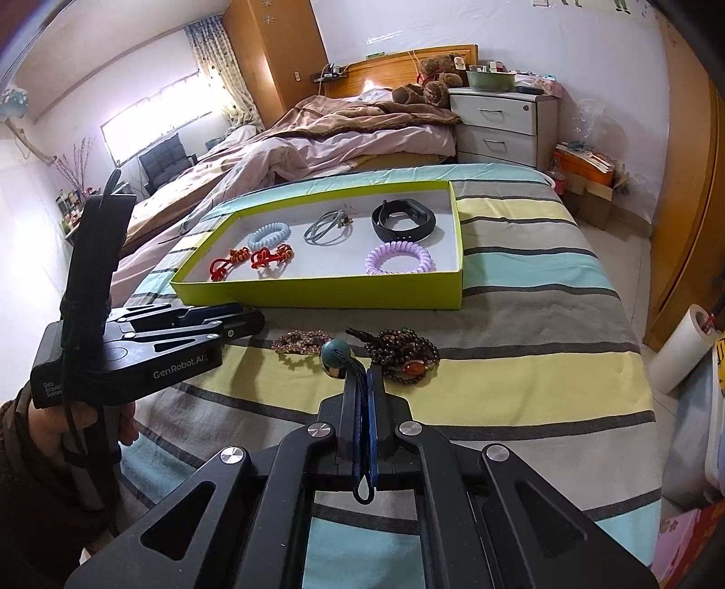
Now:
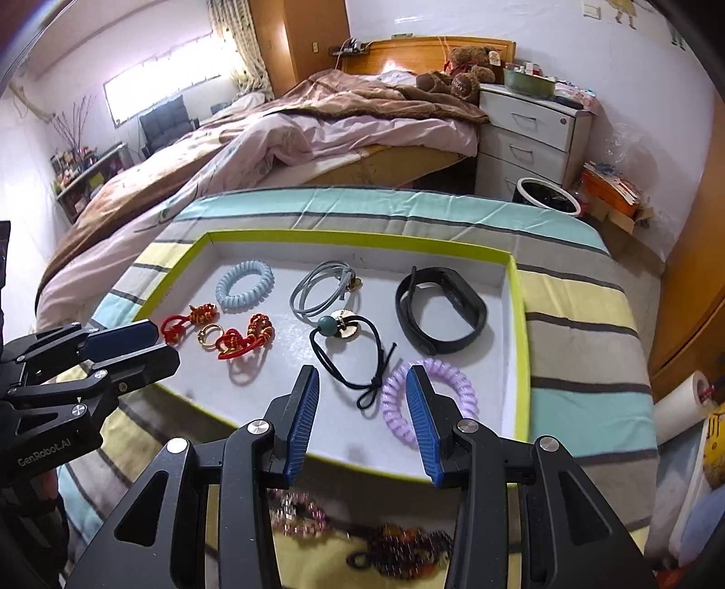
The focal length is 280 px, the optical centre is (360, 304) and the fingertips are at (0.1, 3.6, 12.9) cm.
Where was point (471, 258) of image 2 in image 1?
[423, 190]
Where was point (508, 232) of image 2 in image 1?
[458, 181]
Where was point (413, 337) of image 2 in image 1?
[385, 234]
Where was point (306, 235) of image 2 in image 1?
[309, 198]
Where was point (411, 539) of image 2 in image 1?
[400, 337]
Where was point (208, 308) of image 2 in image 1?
[244, 250]
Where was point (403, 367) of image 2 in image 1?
[377, 248]
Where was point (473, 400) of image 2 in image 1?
[429, 259]
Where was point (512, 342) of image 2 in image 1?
[453, 223]
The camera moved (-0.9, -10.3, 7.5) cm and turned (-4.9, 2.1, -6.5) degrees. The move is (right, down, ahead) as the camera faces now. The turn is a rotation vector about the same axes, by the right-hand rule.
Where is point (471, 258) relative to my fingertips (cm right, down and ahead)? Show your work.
In image 1: (423, 190)
Lens distortion: too large to triangulate
Depth by eye ≈ 18.9 cm
Right of the camera ≈ 8.0 cm
Down from the camera ≈ -3.3 cm
From the fingertips = (right, down, depth) - fingertips = (8.0, -3.3, 18.9) - (0.1, 3.6, 12.9) = (7.9, -6.9, 6.0) cm
If I closed now, would that point be between the fingertips? no
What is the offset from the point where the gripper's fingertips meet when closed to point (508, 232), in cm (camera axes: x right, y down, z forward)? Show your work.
In image 1: (458, 181)
Lens distortion: too large to triangulate
Depth by eye ≈ 23.7 cm
Right of the camera ≈ 14.3 cm
Down from the camera ≈ -6.9 cm
From the fingertips = (right, down, depth) - fingertips = (14.3, -6.9, 23.7) - (0.1, 3.6, 12.9) = (14.2, -10.5, 10.8) cm
If I closed now, would that point be between the fingertips? no
